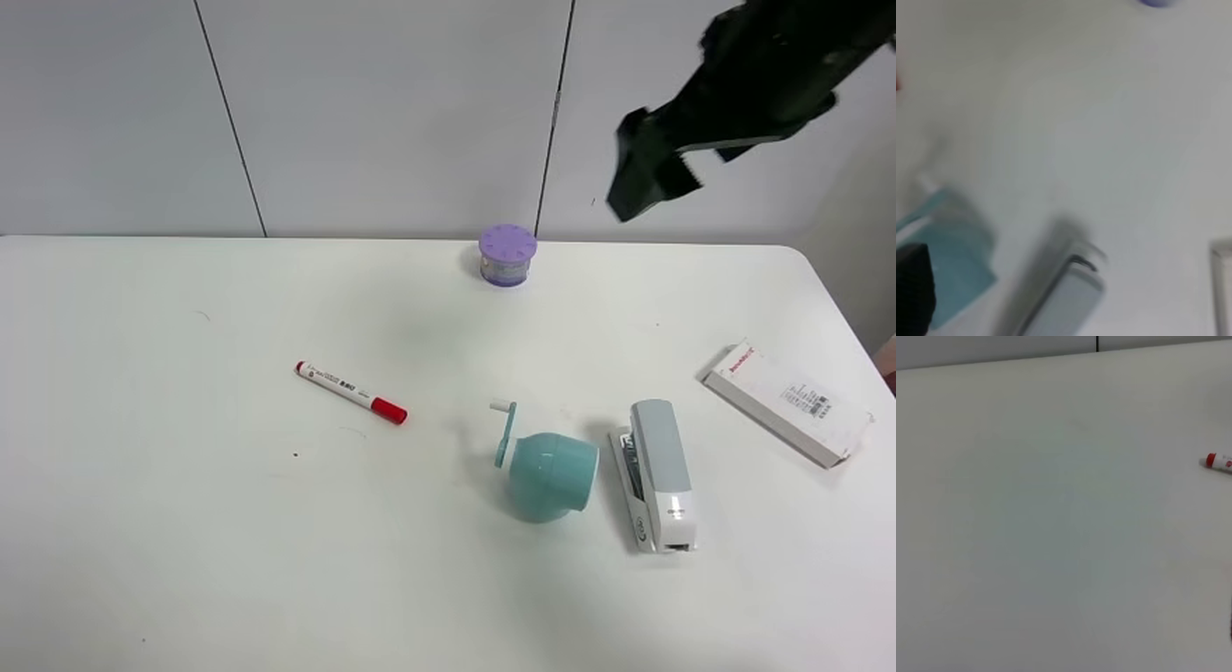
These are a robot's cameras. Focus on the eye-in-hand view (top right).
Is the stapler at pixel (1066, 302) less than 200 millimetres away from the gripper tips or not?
nope

